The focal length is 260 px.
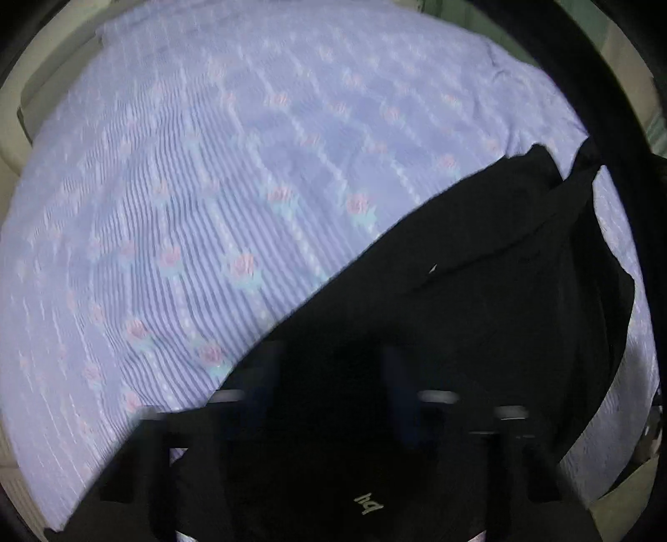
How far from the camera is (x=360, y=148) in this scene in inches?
7.92

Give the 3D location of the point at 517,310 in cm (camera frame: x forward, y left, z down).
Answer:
(16.1, -14.9, 2.0)

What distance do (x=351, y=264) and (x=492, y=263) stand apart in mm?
112

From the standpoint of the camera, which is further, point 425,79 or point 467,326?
point 425,79

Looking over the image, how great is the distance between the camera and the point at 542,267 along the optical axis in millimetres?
168

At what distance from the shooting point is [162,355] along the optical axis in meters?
0.156

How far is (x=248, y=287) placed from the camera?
6.59 inches

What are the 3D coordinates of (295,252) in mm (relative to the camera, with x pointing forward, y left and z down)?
(174, 23, -23)

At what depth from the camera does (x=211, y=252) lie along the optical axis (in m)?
0.176

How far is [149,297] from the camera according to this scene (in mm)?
168

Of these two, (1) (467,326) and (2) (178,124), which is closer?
(1) (467,326)

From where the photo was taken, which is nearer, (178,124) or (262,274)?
(262,274)

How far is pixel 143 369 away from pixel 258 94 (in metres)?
0.304

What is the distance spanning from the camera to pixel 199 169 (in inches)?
7.81

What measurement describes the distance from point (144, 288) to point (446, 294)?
232mm

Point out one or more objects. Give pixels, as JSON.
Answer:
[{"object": "pants", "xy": [369, 498]}]

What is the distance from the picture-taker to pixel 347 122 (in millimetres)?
211

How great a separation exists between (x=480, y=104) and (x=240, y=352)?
39.2cm
